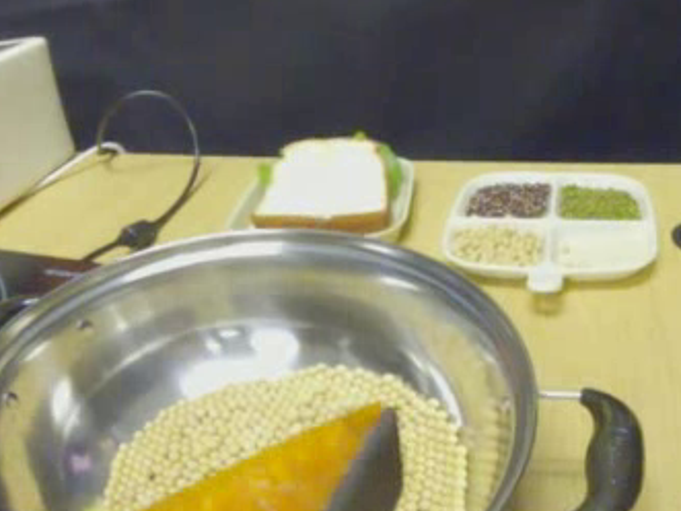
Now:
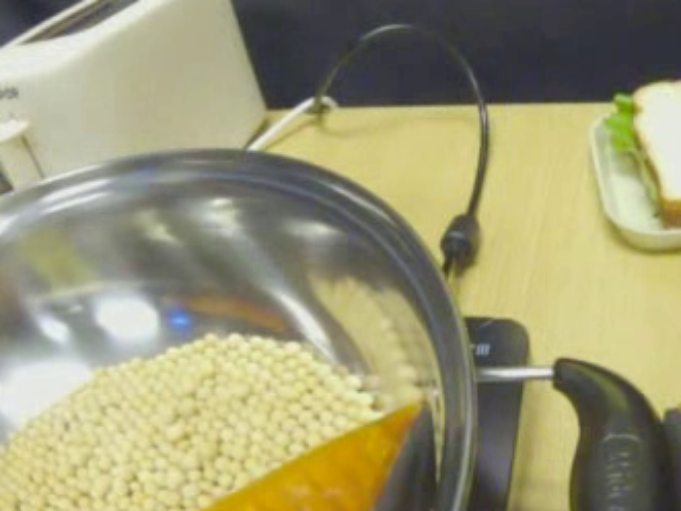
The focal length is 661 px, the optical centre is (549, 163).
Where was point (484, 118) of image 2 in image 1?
[198, 163]
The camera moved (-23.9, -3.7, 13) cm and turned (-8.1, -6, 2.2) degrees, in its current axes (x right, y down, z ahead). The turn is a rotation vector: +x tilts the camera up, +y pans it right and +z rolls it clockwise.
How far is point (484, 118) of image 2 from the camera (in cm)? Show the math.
Same point in image 1: (198, 163)
Lens distortion: too large to triangulate
Depth ≈ 49.9 cm
